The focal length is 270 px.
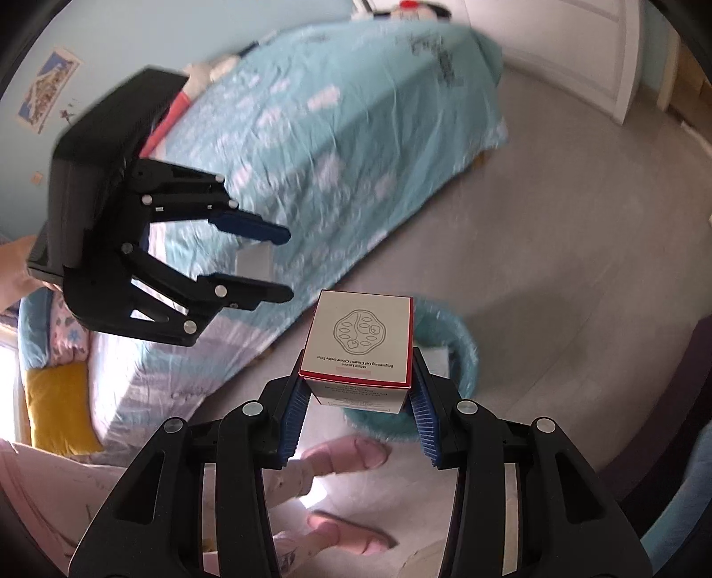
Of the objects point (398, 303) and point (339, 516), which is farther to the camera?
point (339, 516)

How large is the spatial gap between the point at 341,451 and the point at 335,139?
68.9 centimetres

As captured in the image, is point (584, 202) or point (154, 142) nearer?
point (584, 202)

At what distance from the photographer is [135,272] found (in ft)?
0.326

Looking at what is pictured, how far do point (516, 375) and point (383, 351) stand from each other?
59.4 cm

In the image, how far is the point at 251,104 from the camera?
22.65 inches

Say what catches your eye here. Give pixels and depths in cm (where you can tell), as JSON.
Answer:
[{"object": "turquoise cloud-print cover", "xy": [337, 147], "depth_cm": 42.9}, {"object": "yellow pillow", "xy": [53, 405]}, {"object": "plush toy", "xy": [400, 9]}]

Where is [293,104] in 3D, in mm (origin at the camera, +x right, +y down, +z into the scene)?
(-133, -385, 456)

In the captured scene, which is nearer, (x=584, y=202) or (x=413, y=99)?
(x=413, y=99)

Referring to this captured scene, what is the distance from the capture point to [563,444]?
0.050m

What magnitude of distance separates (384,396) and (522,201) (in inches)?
30.65

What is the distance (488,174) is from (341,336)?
82.4 centimetres

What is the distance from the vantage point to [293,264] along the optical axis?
56.3 centimetres

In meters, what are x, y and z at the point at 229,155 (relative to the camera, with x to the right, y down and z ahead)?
(-0.280, -0.294, 0.493)

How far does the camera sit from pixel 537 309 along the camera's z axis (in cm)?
55.8

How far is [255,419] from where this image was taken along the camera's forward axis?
0.070 metres

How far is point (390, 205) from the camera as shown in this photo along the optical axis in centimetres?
60.7

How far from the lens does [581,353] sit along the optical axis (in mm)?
477
